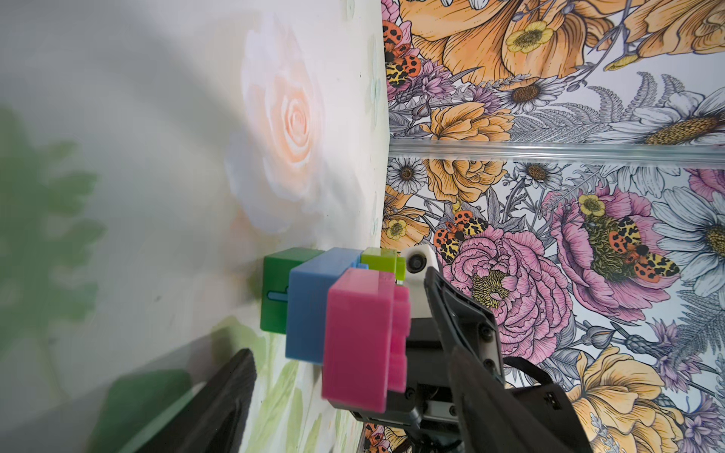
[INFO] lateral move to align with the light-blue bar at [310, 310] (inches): 0.6 to the left
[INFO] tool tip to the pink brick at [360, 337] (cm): 2.9
